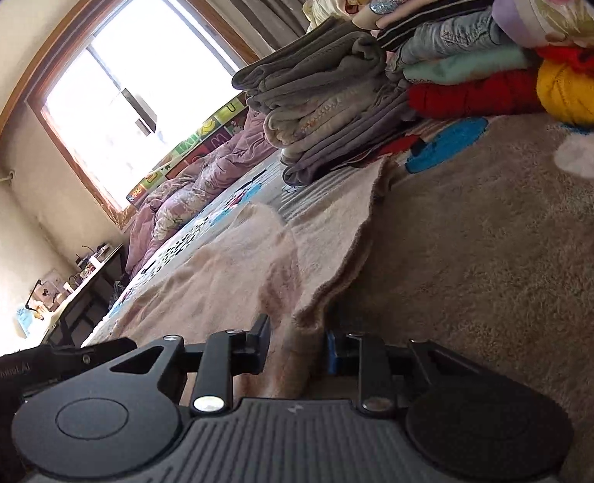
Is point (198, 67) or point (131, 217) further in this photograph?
point (131, 217)

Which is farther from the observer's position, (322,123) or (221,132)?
(221,132)

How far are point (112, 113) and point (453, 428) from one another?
2.34 m

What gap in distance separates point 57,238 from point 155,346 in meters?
2.73

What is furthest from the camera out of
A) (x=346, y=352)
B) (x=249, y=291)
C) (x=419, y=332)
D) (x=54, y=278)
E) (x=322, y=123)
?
(x=54, y=278)

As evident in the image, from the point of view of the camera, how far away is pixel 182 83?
1652 mm

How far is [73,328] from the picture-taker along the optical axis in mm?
1677

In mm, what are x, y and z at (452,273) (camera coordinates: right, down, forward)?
(80, 16, 132)

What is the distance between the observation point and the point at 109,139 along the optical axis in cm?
171.2

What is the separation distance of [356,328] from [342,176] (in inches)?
10.82

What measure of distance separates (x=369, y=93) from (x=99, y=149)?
214.6 cm

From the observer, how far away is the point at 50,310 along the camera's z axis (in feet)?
4.74

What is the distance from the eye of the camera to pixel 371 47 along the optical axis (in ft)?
1.06

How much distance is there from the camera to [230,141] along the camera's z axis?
1.66 meters

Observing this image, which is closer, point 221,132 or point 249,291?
point 249,291

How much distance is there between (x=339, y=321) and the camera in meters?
0.15

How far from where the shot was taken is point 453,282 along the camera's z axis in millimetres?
127

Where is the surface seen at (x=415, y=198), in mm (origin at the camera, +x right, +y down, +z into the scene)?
(93, -34, 211)

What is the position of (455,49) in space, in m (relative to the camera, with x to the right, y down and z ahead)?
(0.157, -0.192, 0.205)

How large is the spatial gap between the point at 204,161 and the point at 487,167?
5.658 feet

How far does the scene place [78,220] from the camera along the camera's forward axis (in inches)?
72.38

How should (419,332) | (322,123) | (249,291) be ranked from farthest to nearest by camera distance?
(322,123) > (249,291) > (419,332)

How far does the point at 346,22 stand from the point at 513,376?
0.48m
